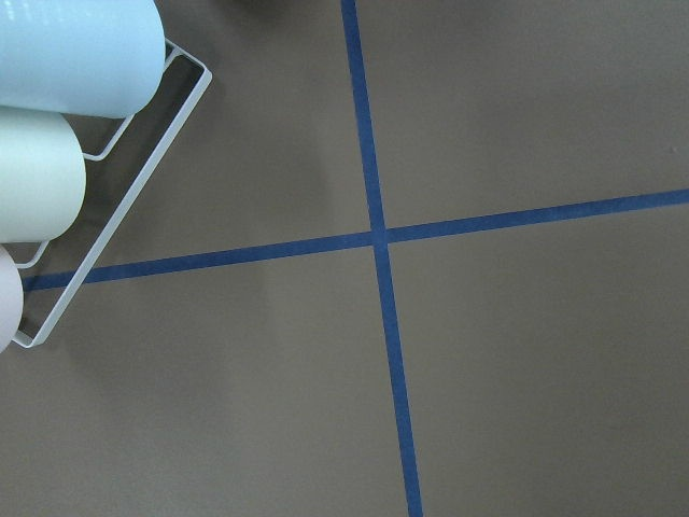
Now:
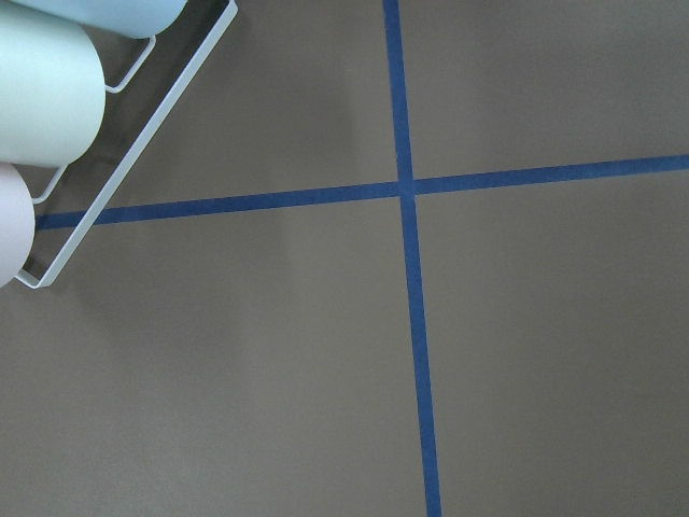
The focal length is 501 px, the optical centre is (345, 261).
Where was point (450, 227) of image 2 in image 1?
[422, 273]
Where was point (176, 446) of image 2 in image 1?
[168, 493]
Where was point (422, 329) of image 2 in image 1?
[400, 371]
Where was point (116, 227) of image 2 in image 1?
[104, 285]
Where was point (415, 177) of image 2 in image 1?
[386, 226]
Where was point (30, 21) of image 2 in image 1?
[13, 116]
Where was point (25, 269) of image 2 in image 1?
[19, 330]
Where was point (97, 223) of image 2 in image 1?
[86, 282]
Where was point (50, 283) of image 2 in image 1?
[42, 341]
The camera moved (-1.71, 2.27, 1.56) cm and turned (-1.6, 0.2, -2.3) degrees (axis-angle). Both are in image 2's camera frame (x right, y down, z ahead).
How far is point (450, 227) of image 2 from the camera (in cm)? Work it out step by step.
Same point in image 1: (422, 273)
Lens distortion: small
Without the rotation = (422, 273) rotated by (1.6, -0.2, 2.3) degrees = (420, 262)
Disparity in y = 262 - 227 = 35 px
Pixels from centre = 262 - 261 = 1 px
Depth = (focal length × move down - pixels from centre × move ahead) / disparity = (501 × 2.27 - 1 × 1.56) / 35 = (1137.27 - 1.56) / 35 = 1135.71 / 35 = 32.4 cm
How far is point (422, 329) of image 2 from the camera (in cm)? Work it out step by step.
Same point in image 1: (400, 371)
Lens distortion: small
Without the rotation = (400, 371) rotated by (1.6, -0.2, 2.3) degrees = (394, 358)
Disparity in y = 358 - 329 = 29 px
Pixels from centre = 358 - 261 = 97 px
Depth = (focal length × move down - pixels from centre × move ahead) / disparity = (501 × 2.27 - 97 × 1.56) / 29 = (1137.27 - 151.32) / 29 = 985.95 / 29 = 34.0 cm
